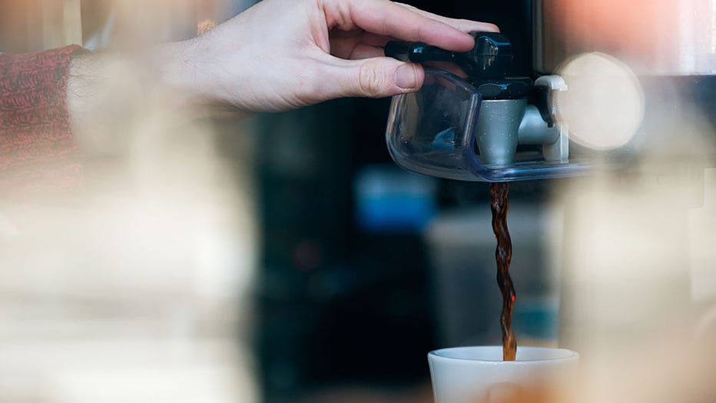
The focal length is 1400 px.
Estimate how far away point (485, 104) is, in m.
0.784
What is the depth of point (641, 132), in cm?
79.2
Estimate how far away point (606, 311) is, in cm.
99.3
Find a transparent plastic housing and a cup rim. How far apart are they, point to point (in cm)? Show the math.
Transparent plastic housing: pixel (452, 136), depth: about 78.3 cm
Cup rim: pixel (459, 358), depth: about 76.0 cm
Difference in the image plane: about 12.1 cm
Depth difference = 78.3 - 76.0 = 2.3 cm
Total distance = sqrt(difference in the image plane^2 + depth difference^2) = sqrt(12.1^2 + 2.3^2) = 12.3 cm
